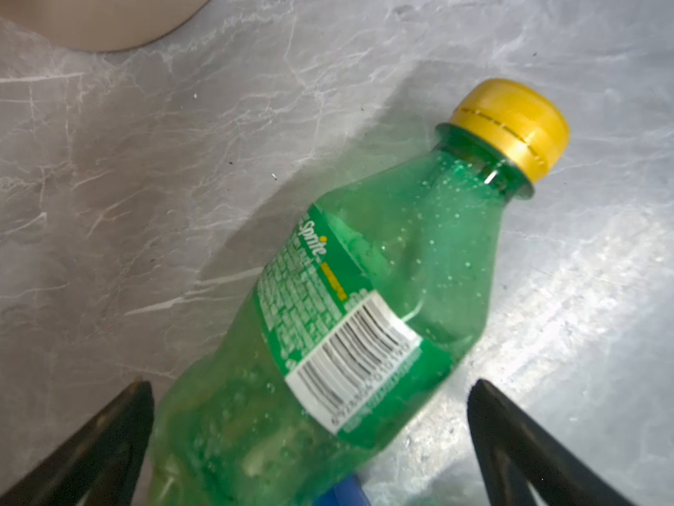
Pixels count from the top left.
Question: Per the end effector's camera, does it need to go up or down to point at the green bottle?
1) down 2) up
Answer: 2

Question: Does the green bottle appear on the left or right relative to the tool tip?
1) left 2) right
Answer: 2

